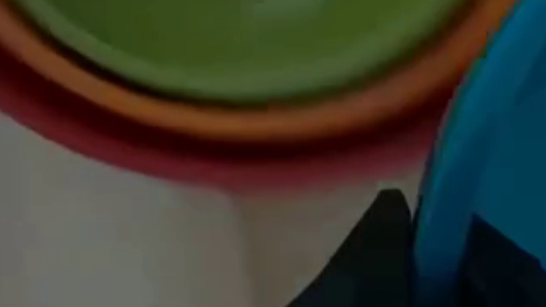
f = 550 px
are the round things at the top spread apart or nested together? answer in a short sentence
they're nested together, one inside another.
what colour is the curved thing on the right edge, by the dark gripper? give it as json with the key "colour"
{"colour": "blue"}
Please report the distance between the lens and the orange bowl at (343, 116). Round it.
17 cm
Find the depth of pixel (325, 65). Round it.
18 cm
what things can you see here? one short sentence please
there are some colourful bowls, a pale surface and part of a black gripper.
